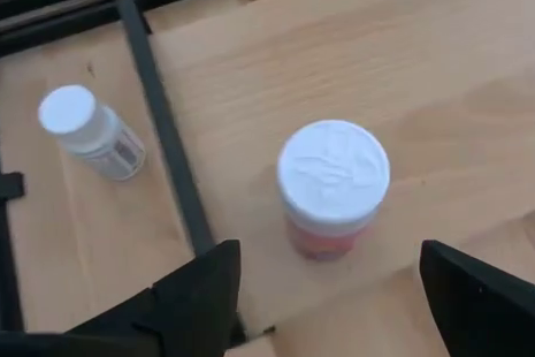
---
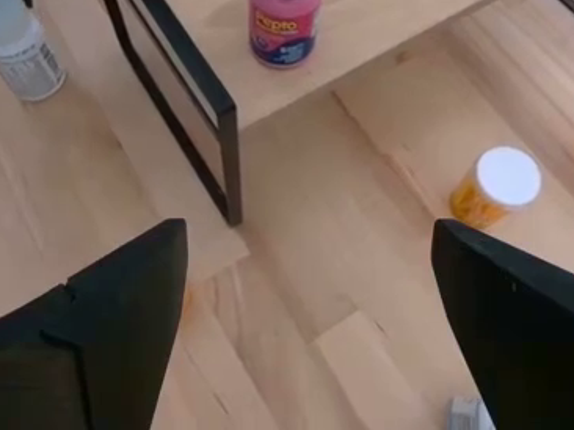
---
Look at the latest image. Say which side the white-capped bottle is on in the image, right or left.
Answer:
left
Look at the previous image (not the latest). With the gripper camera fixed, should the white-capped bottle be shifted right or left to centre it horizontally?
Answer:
right
